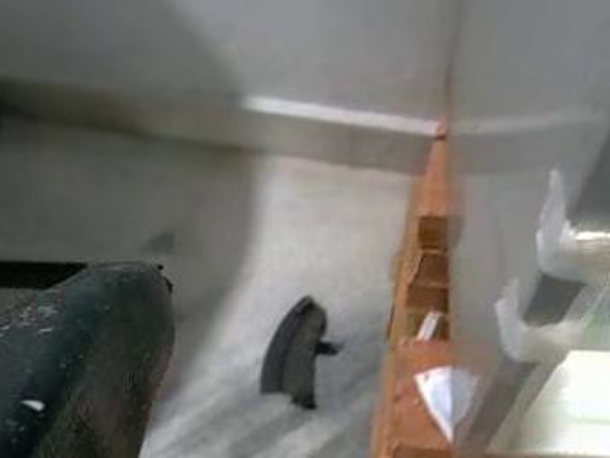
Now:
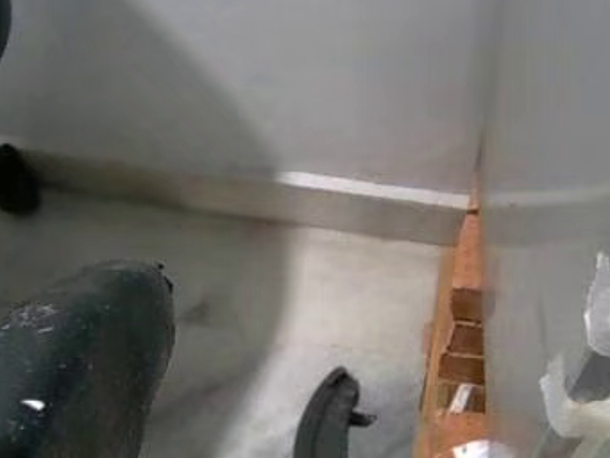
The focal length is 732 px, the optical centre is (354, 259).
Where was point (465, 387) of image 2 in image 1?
[433, 315]
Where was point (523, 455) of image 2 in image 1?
[481, 381]
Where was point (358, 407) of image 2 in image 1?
[326, 335]
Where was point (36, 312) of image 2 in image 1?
on the gripper
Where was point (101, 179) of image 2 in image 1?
[58, 105]
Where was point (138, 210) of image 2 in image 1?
[99, 137]
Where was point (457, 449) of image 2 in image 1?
[419, 376]
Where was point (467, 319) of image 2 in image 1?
[434, 247]
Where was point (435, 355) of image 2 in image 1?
[403, 283]
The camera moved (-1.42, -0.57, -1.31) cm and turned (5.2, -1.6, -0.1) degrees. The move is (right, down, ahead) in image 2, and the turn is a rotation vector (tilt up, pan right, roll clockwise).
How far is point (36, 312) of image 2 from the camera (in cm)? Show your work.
In image 1: it moves with the camera, so can't triangulate
Depth by eye ≈ 7.4 cm
